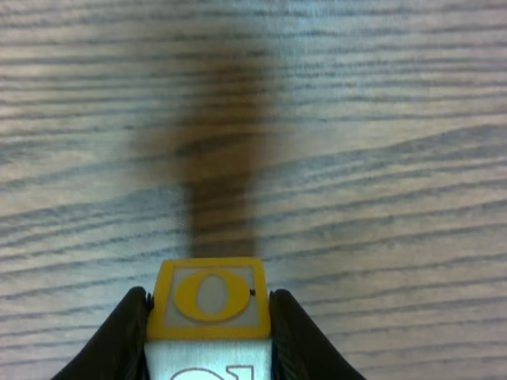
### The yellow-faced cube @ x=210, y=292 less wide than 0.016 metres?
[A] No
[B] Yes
[A] No

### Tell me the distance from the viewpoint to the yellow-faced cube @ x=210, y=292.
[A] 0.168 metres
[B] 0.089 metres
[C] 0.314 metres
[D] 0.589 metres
[B] 0.089 metres

